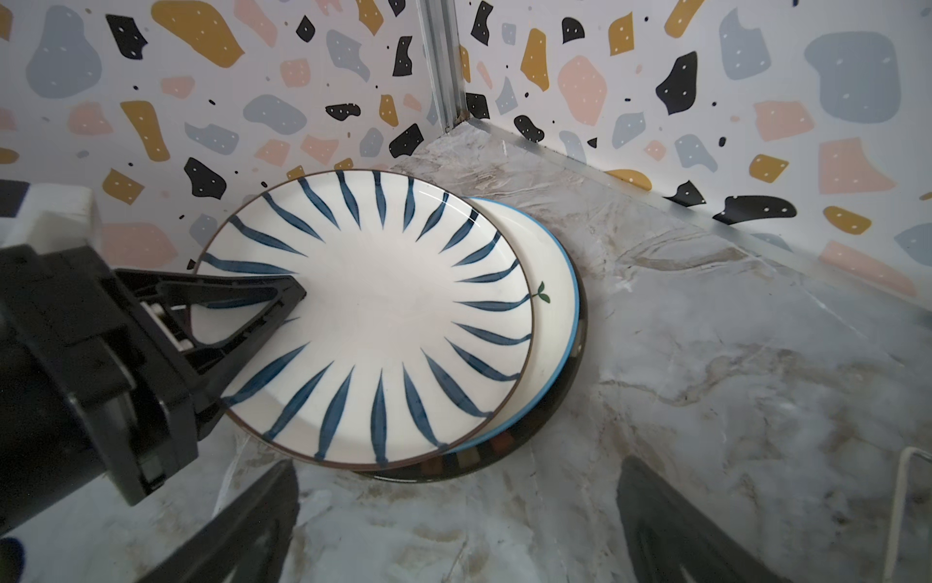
estimated depth of the plate at (x=380, y=375):
0.20 m
required lateral move for the plate at (x=380, y=375):
left
